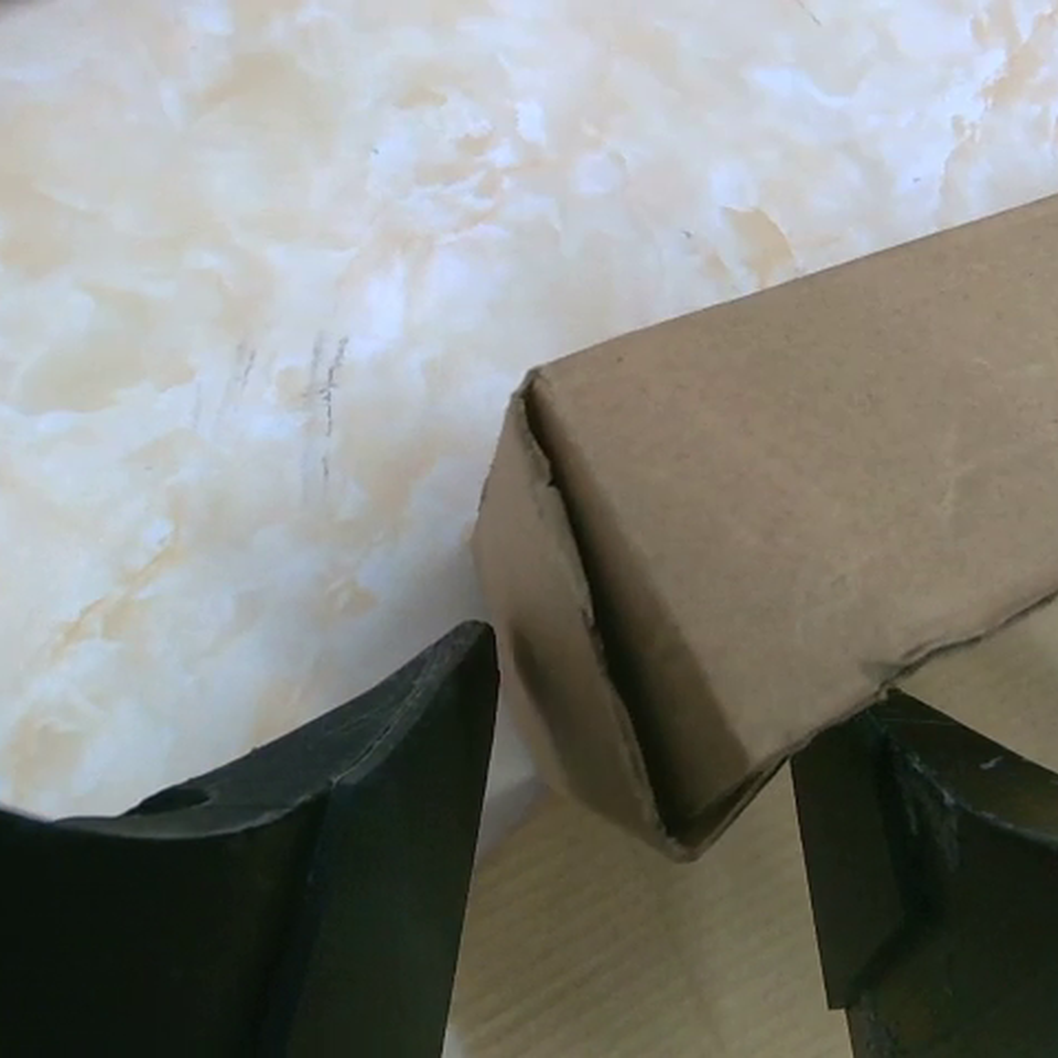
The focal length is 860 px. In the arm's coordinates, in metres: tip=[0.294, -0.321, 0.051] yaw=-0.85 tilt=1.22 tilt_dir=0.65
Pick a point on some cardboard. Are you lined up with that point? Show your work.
Cardboard: pixel (774, 497)
Where the gripper would land if it went straight down: (636, 641)
Gap right in the picture ~ 0.004 m
Gap up in the picture ~ 0.003 m
Picture right, in the arm's axes = (cos(yaw), sin(yaw)) = (cos(-0.85), sin(-0.85)) = (0.660, -0.751)
Picture up, in the arm's axes = (-sin(yaw), cos(yaw)) = (0.751, 0.660)
Move = gap right * picture right + gap up * picture up = 0.004 * (0.660, -0.751) + 0.003 * (0.751, 0.660) = (0.005, -0.001) m
Goal = tip + move = (0.294, -0.321) + (0.005, -0.001) = (0.299, -0.322) m
Distance to move = sqrt(0.005**2 + (-0.001)**2) = 0.005 m
Lined up (within 0.02 m)? 0.005 < 0.02, so yes
